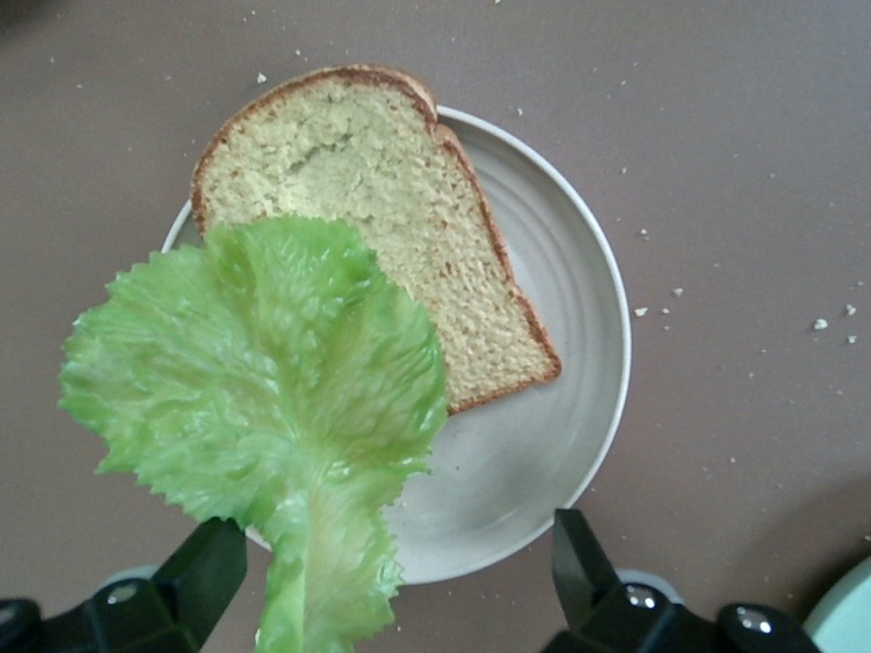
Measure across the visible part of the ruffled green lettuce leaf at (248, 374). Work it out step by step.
Real span ≈ 10.2 cm
Endpoints: (149, 259), (393, 542)
Span in the image = √((393 - 149)² + (542 - 259)²) = 374 px
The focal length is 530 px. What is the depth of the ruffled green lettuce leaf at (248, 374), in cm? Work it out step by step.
Distance = focal length × real span / span in the image = 530 × 10.2 / 374 = 14.5 cm
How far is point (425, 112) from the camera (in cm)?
18.6
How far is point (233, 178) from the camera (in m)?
0.196
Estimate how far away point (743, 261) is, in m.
0.223
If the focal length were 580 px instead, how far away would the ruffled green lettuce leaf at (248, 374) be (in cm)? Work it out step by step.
Distance = focal length × real span / span in the image = 580 × 10.2 / 374 = 15.8 cm
